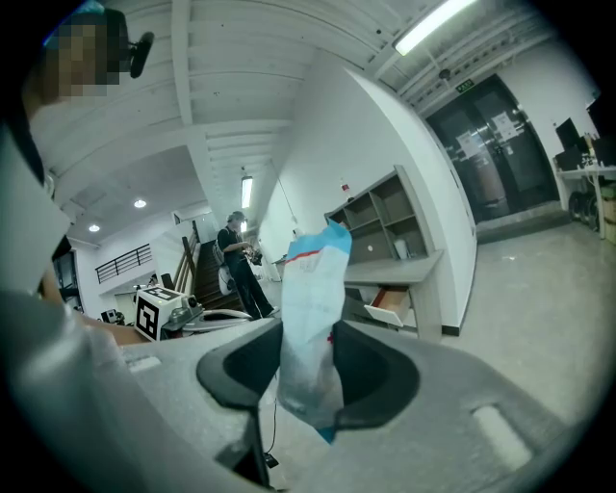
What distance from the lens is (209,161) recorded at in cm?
173.9

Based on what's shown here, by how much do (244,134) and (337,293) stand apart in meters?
2.570

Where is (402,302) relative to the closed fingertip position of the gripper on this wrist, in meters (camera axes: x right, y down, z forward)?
(0.484, 0.227, 0.525)

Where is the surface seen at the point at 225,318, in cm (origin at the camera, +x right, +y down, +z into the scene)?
(-13.9, 12.0, 21.2)

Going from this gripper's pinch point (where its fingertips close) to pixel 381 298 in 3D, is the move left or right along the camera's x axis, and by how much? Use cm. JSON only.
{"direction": "right", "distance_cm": 45.6}

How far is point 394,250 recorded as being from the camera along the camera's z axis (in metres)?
0.981

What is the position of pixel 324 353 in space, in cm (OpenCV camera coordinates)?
(1.1, 7.3, 8.6)

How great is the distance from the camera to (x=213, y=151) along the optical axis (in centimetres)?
176.3

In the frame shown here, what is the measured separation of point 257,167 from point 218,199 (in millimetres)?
1109

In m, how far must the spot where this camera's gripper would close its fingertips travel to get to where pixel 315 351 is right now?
0.030

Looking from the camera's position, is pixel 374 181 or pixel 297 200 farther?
pixel 297 200

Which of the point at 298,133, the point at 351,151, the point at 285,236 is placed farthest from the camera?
the point at 285,236

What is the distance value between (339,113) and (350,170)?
57.0cm

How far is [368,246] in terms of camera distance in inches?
51.68

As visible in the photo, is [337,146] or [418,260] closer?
[418,260]

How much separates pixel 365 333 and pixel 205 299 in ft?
13.766

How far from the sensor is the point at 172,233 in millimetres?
3448

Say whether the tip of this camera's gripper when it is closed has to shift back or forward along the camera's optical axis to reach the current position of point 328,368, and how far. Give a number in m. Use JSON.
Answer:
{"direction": "back", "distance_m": 0.022}

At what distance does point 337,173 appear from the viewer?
4.367 feet

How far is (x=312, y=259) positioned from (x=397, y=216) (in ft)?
3.658

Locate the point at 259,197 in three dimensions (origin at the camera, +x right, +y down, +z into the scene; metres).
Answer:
(-1.333, -1.354, 3.760)

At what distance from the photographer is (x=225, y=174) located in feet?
7.909

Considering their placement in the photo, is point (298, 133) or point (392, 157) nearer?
point (392, 157)

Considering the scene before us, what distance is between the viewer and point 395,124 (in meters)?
0.722

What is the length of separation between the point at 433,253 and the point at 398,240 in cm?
26.3

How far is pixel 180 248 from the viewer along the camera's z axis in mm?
3585

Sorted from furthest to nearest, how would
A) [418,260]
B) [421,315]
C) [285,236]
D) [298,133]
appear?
[285,236], [298,133], [418,260], [421,315]
